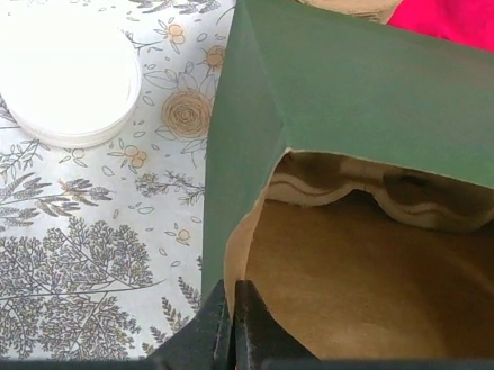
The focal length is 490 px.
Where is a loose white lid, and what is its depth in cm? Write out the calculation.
Pixel: (66, 74)
Opposite edges: (67, 12), (67, 147)
Size in the image = 147 − 12 = 135 px
True size ≈ 9.6 cm
Depth = focal length × true size ÷ size in the image = 490 × 9.6 ÷ 135 = 34.8 cm
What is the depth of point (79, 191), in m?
0.337
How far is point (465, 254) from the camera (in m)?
0.302
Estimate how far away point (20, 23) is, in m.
0.327
